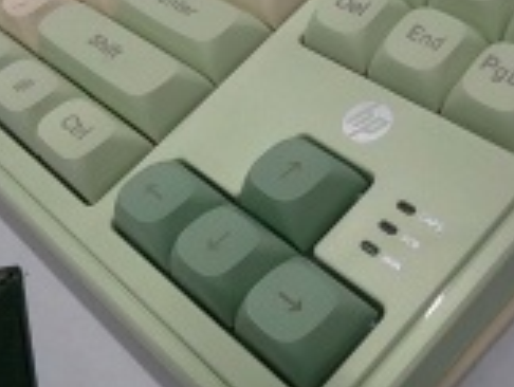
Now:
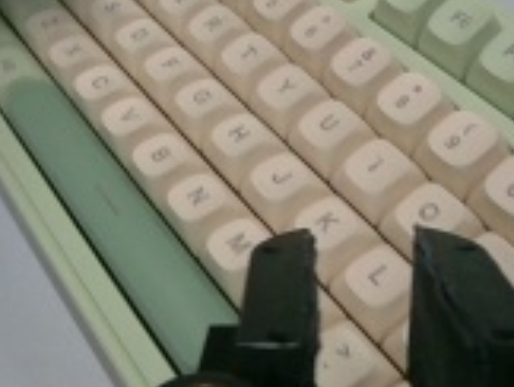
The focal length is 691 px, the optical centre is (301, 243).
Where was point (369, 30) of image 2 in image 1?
out of view
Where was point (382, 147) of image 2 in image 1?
out of view
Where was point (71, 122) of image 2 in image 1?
out of view
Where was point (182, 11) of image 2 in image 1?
out of view
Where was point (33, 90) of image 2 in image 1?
out of view
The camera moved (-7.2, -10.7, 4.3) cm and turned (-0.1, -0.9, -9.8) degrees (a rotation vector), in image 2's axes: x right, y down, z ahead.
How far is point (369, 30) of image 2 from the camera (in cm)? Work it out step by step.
In image 1: out of view, so can't triangulate
Depth by eye ≈ 19.5 cm
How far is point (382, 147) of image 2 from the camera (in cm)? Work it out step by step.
In image 1: out of view, so can't triangulate
Depth by eye ≈ 16.6 cm
